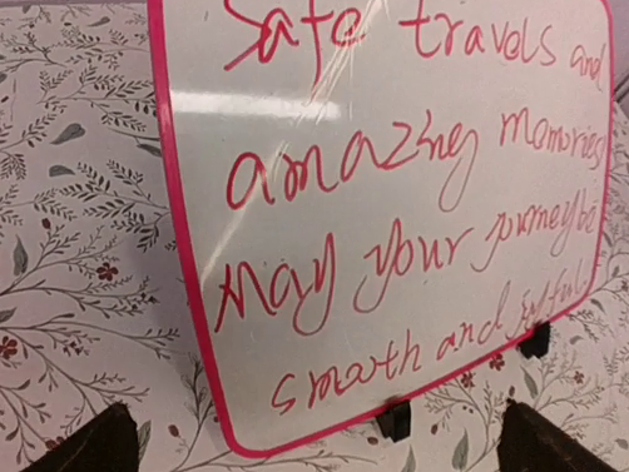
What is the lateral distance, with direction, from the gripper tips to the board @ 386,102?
My estimate is 1.3 in to the right.
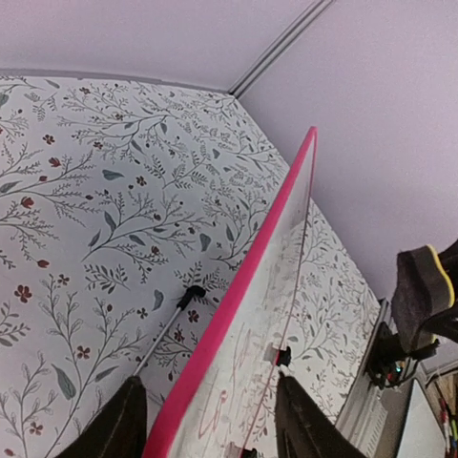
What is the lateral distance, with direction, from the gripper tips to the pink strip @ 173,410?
My estimate is 0.4 in to the left.
